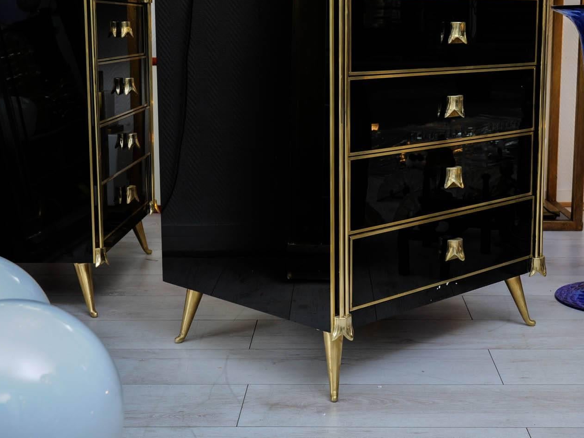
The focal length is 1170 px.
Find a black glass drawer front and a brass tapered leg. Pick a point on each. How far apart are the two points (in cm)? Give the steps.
Black glass drawer front: pixel (433, 33), depth ≈ 226.9 cm
Brass tapered leg: pixel (334, 362), depth ≈ 223.3 cm
Difference in the image plane ≈ 66.4 cm
Depth difference = 226.9 - 223.3 = 3.6 cm
Distance = √(difference in the image plane² + depth difference²) = √(66.4² + 3.6²) = 66.5 cm
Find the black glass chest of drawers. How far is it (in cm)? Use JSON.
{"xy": [349, 140], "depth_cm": 218.9}
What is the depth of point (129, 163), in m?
2.878
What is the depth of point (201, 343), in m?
2.509
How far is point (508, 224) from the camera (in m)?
2.488
